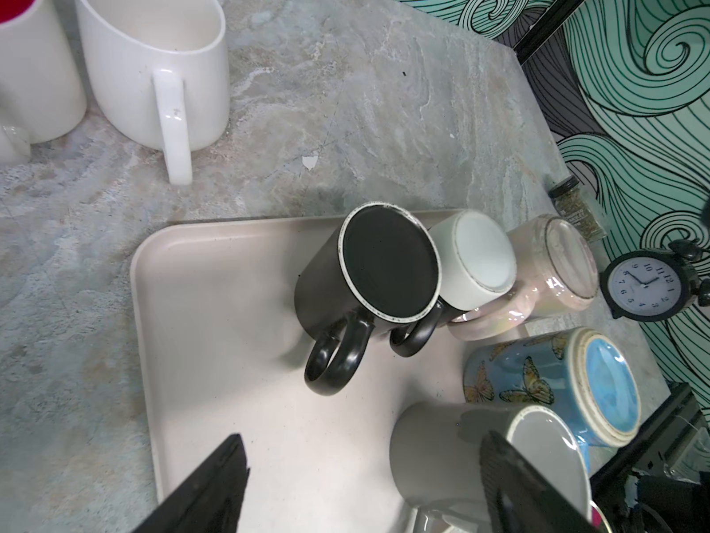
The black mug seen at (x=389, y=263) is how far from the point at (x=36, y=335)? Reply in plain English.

Around 217 mm, point to point.

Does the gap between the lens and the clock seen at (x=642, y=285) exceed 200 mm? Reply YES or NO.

YES

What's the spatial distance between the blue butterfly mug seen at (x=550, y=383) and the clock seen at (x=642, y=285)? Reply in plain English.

I'd say 379 mm.

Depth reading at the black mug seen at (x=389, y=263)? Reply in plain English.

Roughly 193 mm from the viewpoint.

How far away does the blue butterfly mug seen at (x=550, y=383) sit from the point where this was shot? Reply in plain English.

The camera is 224 mm from the blue butterfly mug seen at (x=550, y=383).

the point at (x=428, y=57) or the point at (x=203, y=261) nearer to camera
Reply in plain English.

the point at (x=203, y=261)

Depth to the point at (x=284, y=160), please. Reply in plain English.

Maybe 302 mm.

